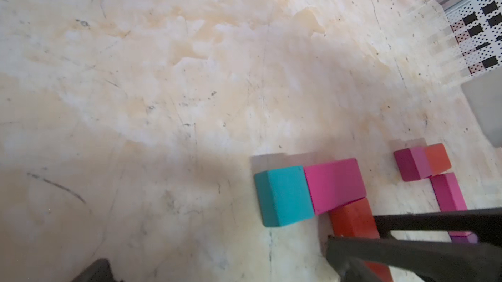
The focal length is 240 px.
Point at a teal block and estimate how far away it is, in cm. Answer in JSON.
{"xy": [283, 193], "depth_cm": 13.8}
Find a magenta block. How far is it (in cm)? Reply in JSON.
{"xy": [333, 180], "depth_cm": 16.4}
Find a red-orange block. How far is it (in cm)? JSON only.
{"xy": [435, 152], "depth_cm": 26.3}
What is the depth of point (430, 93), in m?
0.351
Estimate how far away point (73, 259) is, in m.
0.095
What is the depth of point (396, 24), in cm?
36.2
